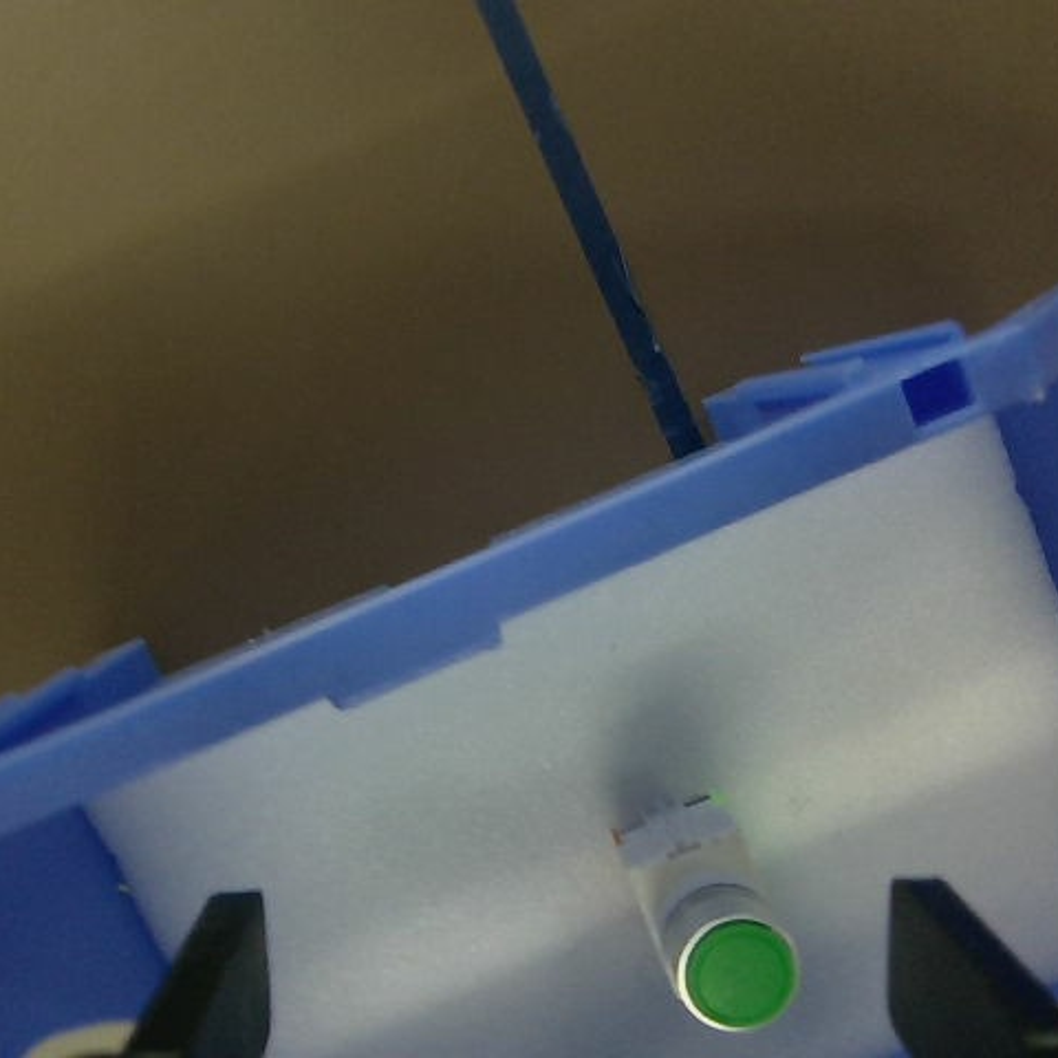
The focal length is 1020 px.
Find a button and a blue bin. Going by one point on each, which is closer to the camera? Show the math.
Button: at (721, 940), depth ≈ 25.8 cm
Blue bin: at (446, 640), depth ≈ 17.2 cm
Depths: 17.2 < 25.8
Answer: blue bin
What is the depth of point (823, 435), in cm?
17.2
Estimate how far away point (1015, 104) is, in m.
0.292
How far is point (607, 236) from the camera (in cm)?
29.3
